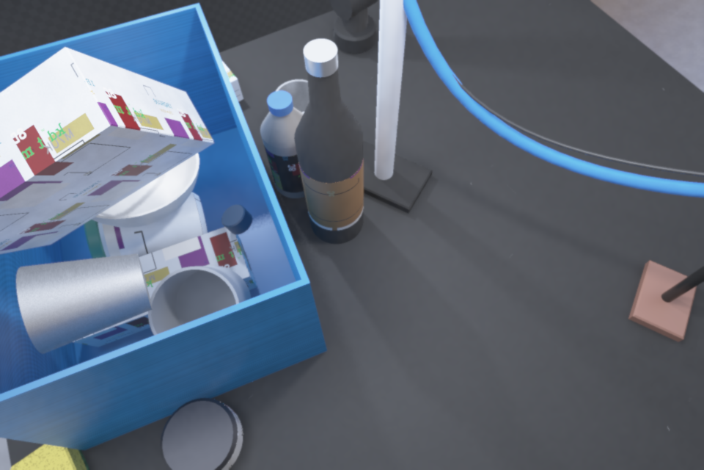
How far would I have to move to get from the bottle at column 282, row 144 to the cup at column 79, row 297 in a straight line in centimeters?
about 29.5 cm
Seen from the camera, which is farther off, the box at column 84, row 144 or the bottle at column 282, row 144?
the bottle
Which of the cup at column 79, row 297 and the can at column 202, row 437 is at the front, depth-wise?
the cup
